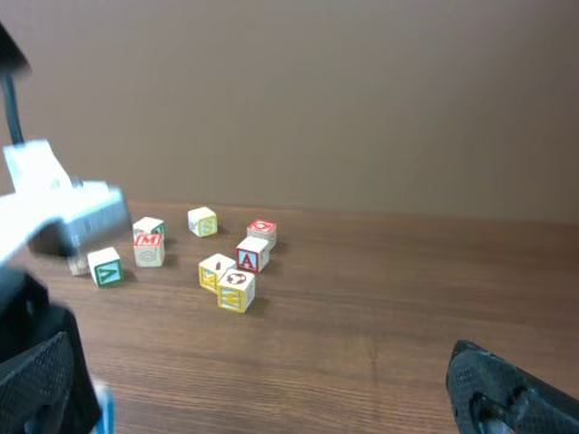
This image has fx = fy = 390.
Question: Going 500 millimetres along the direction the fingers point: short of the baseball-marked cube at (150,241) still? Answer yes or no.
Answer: No.

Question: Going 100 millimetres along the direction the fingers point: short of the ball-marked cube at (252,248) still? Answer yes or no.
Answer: Yes.

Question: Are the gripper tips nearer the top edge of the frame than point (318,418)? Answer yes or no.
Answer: Yes.

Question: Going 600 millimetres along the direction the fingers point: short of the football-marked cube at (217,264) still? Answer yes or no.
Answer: No.

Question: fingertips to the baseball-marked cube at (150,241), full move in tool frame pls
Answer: Left by 136 millimetres, down by 155 millimetres, forward by 347 millimetres.

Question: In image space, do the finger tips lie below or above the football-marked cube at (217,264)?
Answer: Below.

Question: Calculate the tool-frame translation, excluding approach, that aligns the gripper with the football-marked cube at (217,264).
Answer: Left by 49 millimetres, down by 155 millimetres.

